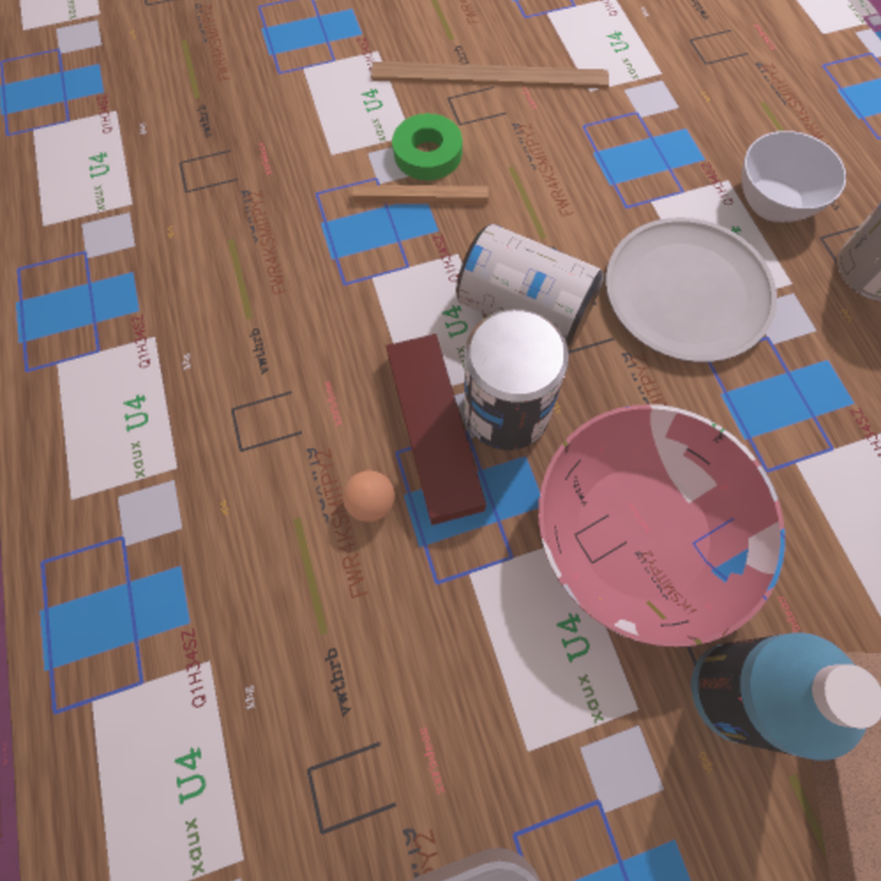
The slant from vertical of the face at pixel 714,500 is 48 deg.
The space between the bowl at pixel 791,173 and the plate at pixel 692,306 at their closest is 3.2 cm.
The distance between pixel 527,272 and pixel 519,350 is 10.0 cm.
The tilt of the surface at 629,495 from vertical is 90 deg.
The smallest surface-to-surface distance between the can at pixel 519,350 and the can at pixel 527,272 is 2.5 cm.
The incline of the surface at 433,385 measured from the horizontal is 0 deg.
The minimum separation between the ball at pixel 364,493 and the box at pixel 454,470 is 2.2 cm.
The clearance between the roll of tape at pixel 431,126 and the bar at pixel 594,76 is 6.5 cm.
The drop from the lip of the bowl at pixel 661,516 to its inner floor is 4.9 cm.
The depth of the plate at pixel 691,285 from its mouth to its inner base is 1.0 cm.
